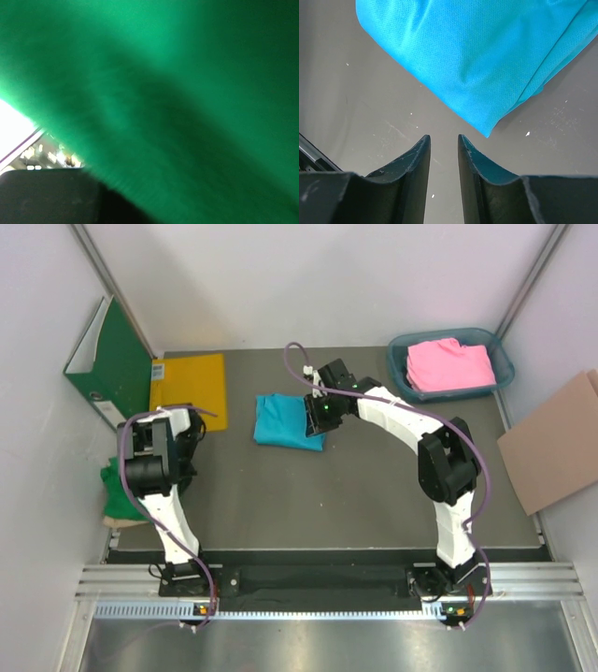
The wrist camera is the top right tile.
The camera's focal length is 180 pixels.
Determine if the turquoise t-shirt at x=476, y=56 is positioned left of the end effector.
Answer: no
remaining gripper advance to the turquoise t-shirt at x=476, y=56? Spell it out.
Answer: six centimetres
